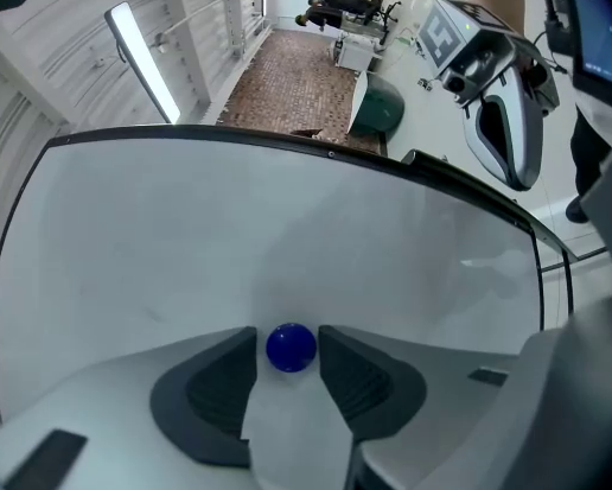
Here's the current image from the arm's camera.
Operator: Estimate the camera's range to the blue magnet at pixel [291, 348]. In centimeters, please. Round it. Leave out the unit.
Robot: 10
Operator: Estimate the camera's range to the surface at [230, 148]. In centimeters, please. Round it. Leave out the unit.
Robot: 14
Operator: Estimate the camera's range to the surface at [220, 78]. In centimeters, please. Round it. Leave out the unit.
Robot: 236
Operator: Estimate the camera's range to the surface at [354, 128]. In centimeters, please. Round it. Leave out the unit.
Robot: 258
Operator: Estimate the camera's range to the surface at [300, 71]. In centimeters, please. Round it. Leave out the unit.
Robot: 286
Operator: Estimate the camera's range to the surface at [425, 177]. In centimeters, please. Round it. Leave out the unit.
Robot: 16
